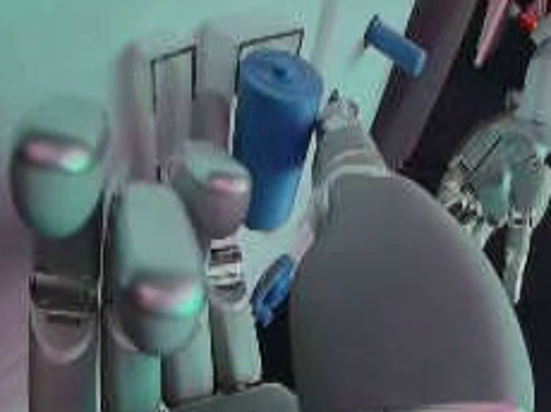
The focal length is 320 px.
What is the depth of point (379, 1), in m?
0.216
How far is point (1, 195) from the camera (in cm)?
8.8
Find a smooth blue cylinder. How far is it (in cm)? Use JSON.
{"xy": [410, 58], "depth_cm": 19.4}
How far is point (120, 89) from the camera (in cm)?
10.8
